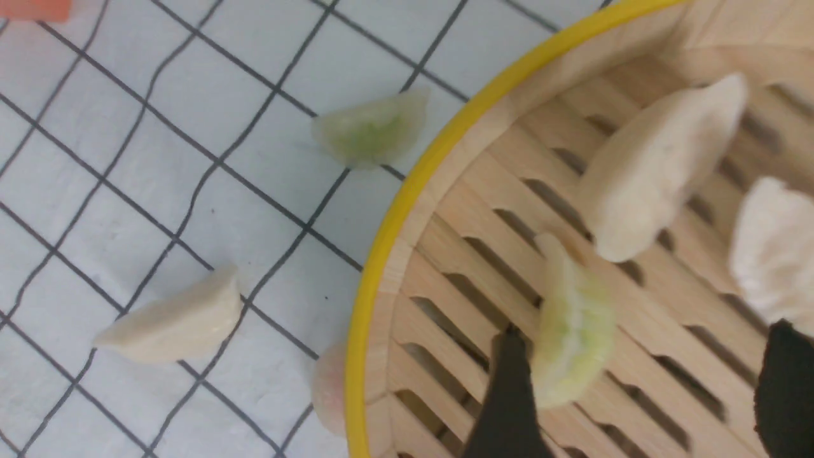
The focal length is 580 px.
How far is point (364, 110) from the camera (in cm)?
22.6
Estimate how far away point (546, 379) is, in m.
0.18
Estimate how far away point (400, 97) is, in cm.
22.9
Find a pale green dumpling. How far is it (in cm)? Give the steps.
Location: (369, 132)
Edges: (325, 148), (425, 119)
Size in the image = sqrt((425 - 325)**2 + (148 - 119)**2) = 104 px
Real size ~ 4.3 cm
Distance from the camera = focal length * real size / size in the image = 580 * 4.3 / 104 = 24.0 cm
